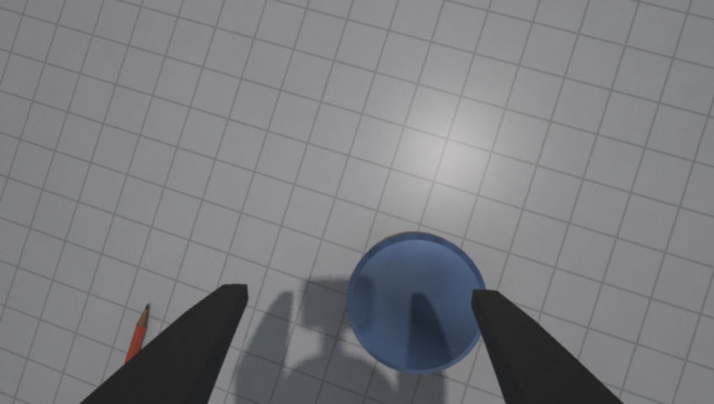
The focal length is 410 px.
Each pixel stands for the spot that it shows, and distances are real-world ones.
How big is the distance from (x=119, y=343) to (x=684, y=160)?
1.339 feet

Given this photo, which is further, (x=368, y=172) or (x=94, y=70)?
(x=94, y=70)

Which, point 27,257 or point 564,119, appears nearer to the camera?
point 564,119

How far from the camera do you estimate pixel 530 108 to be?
0.898 feet

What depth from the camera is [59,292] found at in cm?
30.3

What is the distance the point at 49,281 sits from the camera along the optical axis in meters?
0.304

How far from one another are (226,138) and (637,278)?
29.4cm

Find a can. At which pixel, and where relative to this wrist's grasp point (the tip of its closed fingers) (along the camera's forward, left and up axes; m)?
[414, 302], offset (0.114, -0.034, -0.031)

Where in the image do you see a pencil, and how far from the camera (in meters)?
[137, 335], 0.288 meters

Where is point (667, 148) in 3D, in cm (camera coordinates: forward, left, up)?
(26.4, -20.2, 3.5)

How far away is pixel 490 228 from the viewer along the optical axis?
0.273m

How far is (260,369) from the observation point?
286 mm

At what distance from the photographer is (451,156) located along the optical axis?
278mm

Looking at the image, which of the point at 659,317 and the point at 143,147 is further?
the point at 143,147

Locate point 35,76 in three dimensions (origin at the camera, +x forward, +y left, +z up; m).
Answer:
(0.312, 0.247, 0.097)

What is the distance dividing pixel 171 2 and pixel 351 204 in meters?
0.203

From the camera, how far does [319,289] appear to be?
28.3cm

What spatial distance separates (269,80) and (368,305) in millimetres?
172

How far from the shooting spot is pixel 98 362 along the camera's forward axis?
298 millimetres
